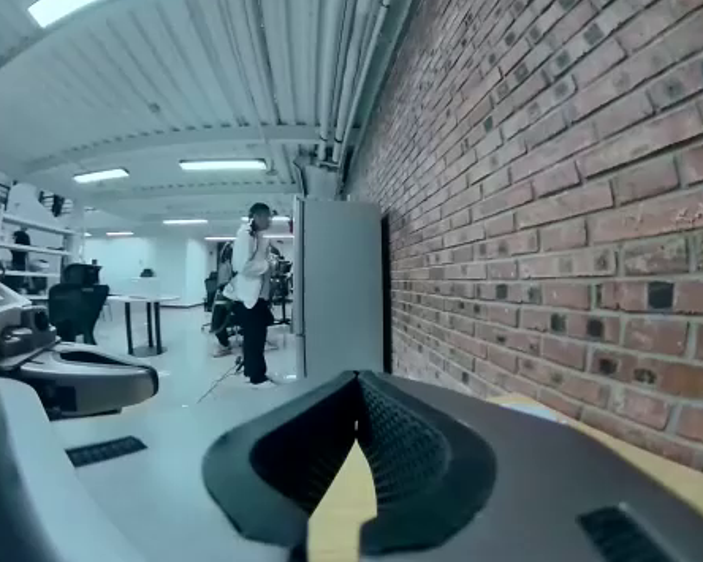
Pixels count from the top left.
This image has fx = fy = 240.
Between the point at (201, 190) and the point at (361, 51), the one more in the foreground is the point at (361, 51).
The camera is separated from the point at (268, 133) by 2.54 m.
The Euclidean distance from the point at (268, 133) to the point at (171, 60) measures 1.36 m.
